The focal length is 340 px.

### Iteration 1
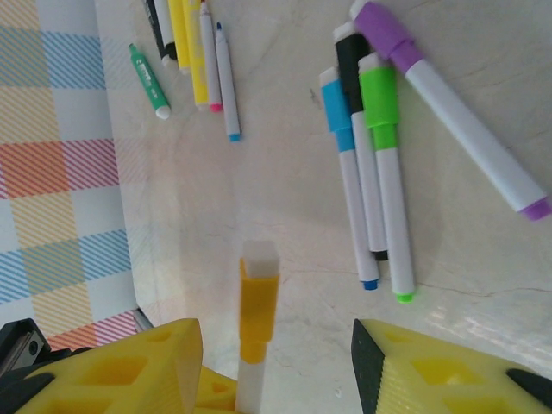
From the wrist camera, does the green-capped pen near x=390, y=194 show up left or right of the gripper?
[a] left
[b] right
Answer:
[b]
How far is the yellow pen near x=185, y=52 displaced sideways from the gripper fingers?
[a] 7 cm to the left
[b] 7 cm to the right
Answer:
[a]
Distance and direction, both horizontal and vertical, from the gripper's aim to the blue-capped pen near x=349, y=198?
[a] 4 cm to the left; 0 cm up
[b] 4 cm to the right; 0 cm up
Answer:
[b]

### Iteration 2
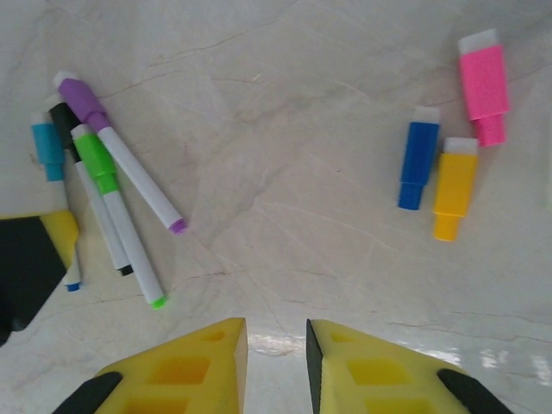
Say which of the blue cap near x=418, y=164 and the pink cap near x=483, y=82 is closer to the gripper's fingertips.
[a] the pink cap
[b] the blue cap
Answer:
[b]
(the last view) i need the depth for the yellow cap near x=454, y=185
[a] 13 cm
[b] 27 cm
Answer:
[a]
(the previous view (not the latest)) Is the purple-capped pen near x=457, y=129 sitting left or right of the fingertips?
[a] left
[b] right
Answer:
[b]

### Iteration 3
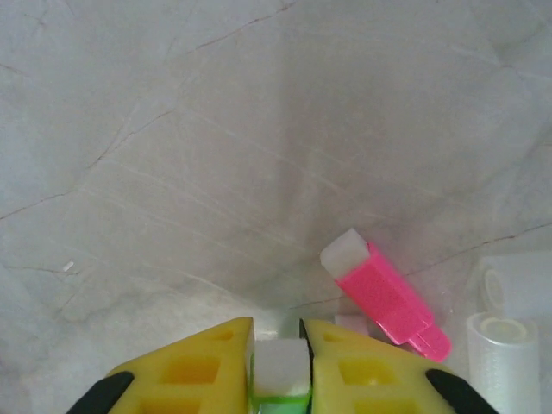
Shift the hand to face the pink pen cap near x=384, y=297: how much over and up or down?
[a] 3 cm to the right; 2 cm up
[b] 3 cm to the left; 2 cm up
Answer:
[a]
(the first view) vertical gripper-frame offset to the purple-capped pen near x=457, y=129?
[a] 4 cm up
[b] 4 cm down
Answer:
[a]
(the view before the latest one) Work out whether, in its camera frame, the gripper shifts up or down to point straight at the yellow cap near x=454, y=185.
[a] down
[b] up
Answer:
[b]
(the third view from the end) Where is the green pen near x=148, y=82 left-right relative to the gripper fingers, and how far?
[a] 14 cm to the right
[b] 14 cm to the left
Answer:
[b]
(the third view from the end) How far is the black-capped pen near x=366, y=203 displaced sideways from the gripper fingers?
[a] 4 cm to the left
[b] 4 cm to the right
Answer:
[b]
